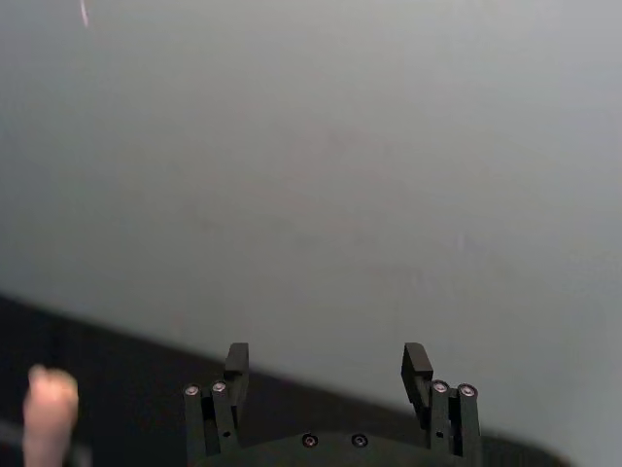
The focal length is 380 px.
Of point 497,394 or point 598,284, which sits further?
point 497,394

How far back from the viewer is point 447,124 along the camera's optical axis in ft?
1.221

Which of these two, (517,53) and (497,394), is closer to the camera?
(517,53)

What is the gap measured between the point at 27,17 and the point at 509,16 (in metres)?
0.496

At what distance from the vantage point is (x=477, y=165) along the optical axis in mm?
376

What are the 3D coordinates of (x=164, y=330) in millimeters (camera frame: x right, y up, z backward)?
(-181, -121, -479)

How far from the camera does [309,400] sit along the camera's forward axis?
0.427 metres

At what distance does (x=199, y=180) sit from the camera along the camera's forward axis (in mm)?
427

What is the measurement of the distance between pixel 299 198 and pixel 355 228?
6.7 cm

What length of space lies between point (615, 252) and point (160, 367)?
1.608 ft

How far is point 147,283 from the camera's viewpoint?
469 mm

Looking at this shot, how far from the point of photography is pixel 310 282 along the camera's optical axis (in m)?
0.433

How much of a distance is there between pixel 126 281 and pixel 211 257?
0.120m

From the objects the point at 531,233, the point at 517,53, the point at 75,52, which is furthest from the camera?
the point at 75,52

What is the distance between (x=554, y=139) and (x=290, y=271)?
29.6cm

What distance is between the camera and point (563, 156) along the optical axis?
0.362 metres

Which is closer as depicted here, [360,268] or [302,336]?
[360,268]

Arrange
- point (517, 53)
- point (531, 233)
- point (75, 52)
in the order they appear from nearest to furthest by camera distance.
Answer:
1. point (517, 53)
2. point (531, 233)
3. point (75, 52)

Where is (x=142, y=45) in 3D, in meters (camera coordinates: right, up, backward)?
(-0.176, 0.200, -0.402)

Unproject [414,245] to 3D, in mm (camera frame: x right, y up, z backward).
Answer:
(112, -13, -405)

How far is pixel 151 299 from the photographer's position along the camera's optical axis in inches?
18.61

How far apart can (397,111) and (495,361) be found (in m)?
0.290

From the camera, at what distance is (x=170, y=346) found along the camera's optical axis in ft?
1.516
